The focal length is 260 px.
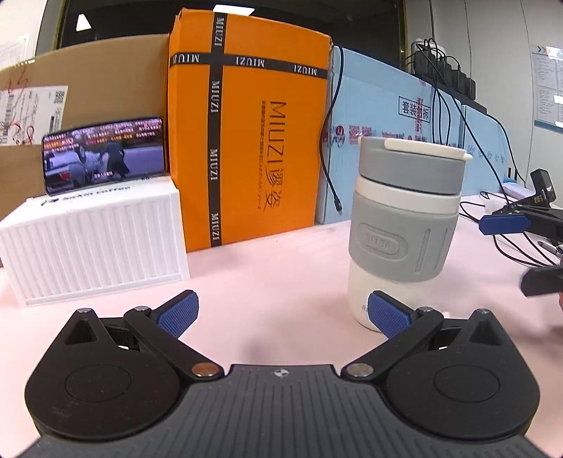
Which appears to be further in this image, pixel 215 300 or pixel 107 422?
pixel 215 300

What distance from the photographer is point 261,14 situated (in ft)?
8.969

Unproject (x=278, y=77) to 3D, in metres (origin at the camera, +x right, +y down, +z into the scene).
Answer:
(-0.005, -0.192, 0.292)

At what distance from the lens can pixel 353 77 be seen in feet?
1.186

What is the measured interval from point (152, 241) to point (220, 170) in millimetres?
119

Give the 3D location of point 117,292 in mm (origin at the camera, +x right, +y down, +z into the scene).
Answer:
(-175, 66, 234)

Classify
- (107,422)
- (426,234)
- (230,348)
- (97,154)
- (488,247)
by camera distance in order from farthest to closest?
(488,247) → (97,154) → (230,348) → (426,234) → (107,422)

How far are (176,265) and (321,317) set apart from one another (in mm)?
157

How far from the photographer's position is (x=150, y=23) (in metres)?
2.192

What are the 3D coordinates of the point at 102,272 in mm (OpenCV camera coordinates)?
(-184, 43, 222)

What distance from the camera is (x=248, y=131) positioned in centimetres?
30.3

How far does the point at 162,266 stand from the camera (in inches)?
9.99

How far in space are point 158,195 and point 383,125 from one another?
0.393 meters

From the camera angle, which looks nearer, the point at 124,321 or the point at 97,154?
the point at 124,321

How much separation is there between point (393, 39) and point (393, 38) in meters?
0.017

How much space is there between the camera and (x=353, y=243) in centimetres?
19.8

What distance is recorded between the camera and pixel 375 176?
165mm

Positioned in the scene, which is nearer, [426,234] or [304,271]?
[426,234]

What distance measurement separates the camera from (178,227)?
0.249 metres

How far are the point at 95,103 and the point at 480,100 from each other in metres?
2.826

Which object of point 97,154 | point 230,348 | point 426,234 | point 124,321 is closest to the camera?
point 124,321

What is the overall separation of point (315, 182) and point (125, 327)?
1.140ft

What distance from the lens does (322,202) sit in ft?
1.367
